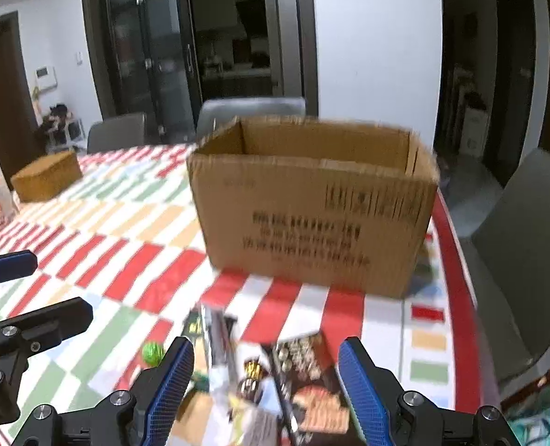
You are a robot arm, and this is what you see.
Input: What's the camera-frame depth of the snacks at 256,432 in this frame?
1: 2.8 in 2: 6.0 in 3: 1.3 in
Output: 2
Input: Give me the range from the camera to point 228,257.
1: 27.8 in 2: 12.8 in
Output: 2
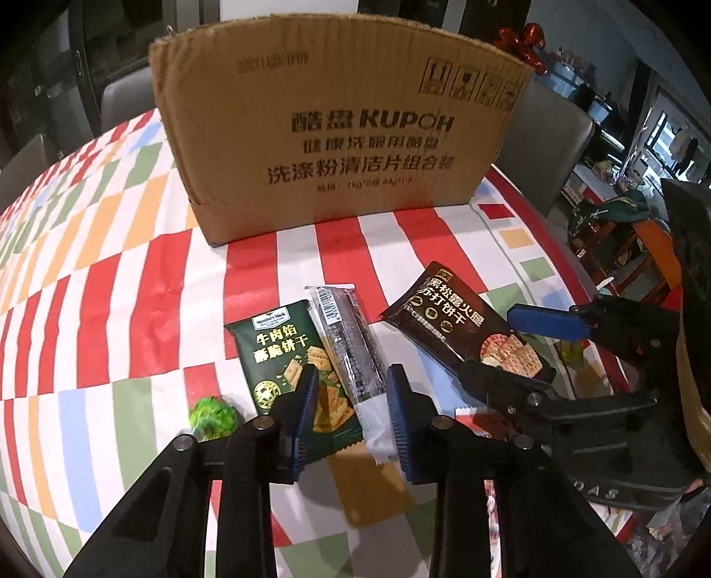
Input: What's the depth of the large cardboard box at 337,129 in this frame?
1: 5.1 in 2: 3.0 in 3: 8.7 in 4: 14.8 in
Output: 1
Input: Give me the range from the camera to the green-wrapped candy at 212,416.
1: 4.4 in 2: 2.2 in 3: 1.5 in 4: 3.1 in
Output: 1
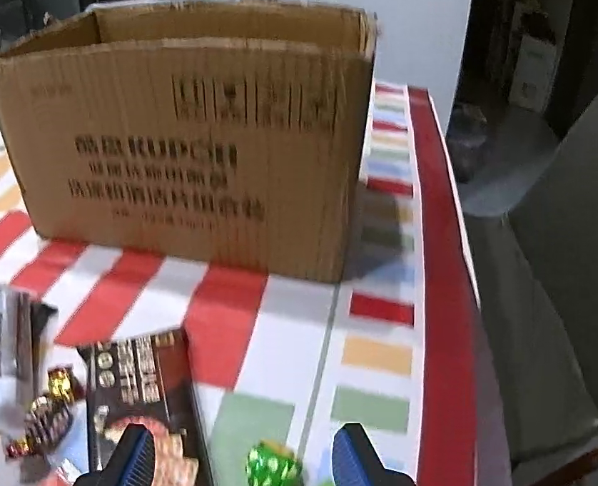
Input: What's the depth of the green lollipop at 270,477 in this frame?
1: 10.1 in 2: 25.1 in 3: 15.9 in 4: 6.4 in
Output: 4
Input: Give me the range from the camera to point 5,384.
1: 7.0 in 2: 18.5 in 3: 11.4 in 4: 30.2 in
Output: 1
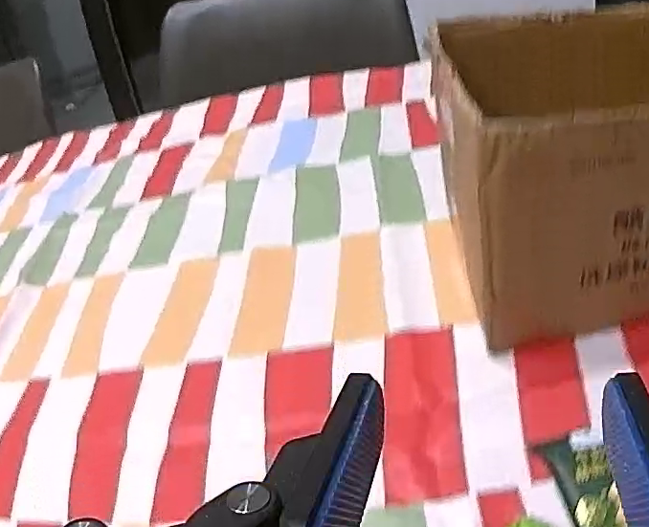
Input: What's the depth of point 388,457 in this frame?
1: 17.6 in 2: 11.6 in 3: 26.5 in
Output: 2
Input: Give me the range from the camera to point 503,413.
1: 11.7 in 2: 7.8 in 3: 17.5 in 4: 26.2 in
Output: 1
